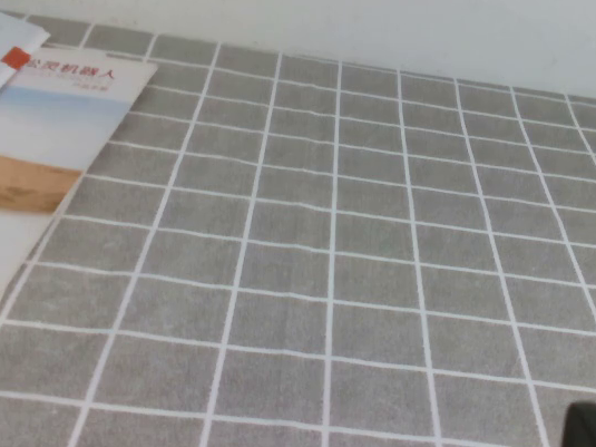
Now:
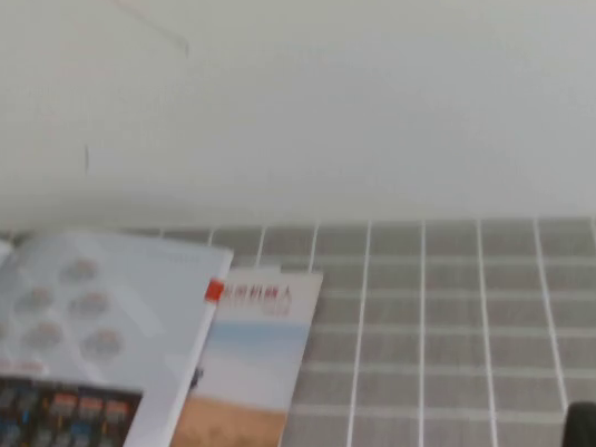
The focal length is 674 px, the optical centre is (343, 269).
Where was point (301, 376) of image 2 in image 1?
[110, 149]
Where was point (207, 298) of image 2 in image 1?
[5, 62]
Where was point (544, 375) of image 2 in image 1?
[393, 184]
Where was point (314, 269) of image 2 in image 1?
[149, 61]
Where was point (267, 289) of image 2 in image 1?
[85, 68]
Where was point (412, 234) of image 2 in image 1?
[268, 59]
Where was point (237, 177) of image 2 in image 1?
out of view
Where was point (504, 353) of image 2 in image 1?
[353, 164]
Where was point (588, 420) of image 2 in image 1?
on the gripper
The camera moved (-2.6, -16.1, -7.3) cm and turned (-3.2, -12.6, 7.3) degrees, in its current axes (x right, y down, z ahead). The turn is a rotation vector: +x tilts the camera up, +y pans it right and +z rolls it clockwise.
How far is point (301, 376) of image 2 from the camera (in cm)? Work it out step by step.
In image 1: (110, 149)
Lens distortion: small
Without the rotation = (110, 149) rotated by (3.2, 12.6, -7.3) degrees = (250, 137)
Disparity in y = 137 - 376 = -239 px
Pixels from centre = 137 - 269 = -132 px
Depth = (focal length * move down - pixels from centre * move ahead) / disparity = (674 * (-16.1) - (-132) * (-7.3)) / (-239) = (-10851.4 - 963.6) / (-239) = -11815 / (-239) = 49.4 cm
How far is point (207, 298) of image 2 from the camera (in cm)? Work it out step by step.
In image 1: (5, 62)
Lens distortion: small
Without the rotation = (5, 62) rotated by (3.2, 12.6, -7.3) degrees = (147, 72)
Disparity in y = 72 - 298 = -226 px
Pixels from centre = 72 - 269 = -197 px
Depth = (focal length * move down - pixels from centre * move ahead) / disparity = (674 * (-16.1) - (-197) * (-7.3)) / (-226) = (-10851.4 - 1438.1) / (-226) = -12289.5 / (-226) = 54.4 cm
